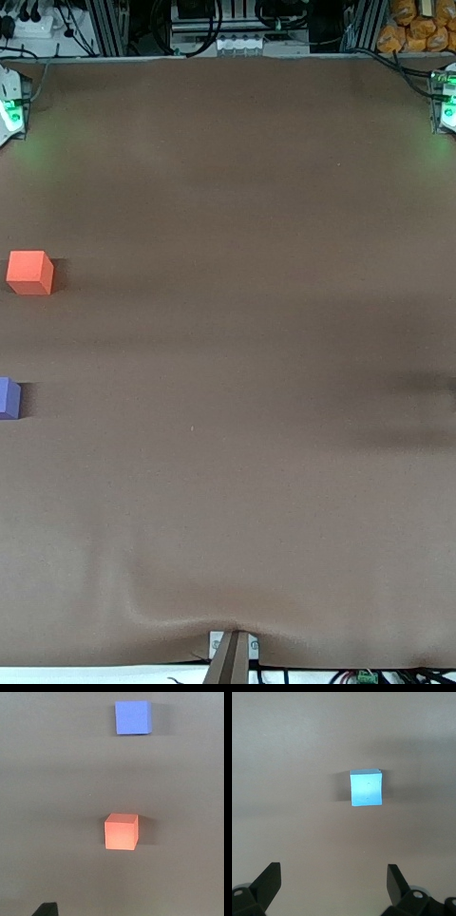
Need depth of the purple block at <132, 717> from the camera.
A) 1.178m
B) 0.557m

B

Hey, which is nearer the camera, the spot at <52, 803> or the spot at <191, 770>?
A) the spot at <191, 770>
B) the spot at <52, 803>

A

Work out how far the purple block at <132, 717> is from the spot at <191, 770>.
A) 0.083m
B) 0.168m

B

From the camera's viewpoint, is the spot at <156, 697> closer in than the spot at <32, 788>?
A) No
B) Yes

B

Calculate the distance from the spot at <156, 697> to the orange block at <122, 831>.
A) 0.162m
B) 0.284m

B

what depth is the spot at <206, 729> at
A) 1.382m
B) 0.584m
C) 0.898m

B

